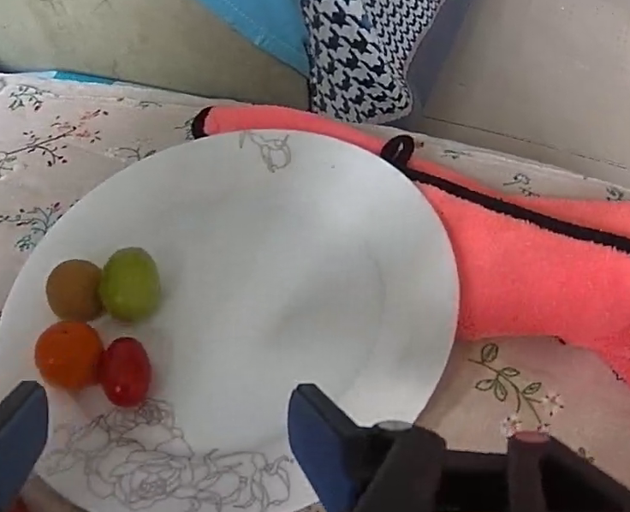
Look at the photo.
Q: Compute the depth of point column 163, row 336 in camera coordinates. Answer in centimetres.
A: About 27.4 cm from the camera.
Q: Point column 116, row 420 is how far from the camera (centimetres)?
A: Estimated at 24.9 cm.
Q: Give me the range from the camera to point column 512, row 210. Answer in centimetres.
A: I'd estimate 26.6 cm.
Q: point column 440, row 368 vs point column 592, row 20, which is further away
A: I'd go with point column 592, row 20.
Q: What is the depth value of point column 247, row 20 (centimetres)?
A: 37.7 cm.
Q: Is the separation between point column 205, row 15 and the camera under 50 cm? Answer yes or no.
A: yes
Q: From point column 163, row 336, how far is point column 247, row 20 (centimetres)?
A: About 21.1 cm, straight-line.
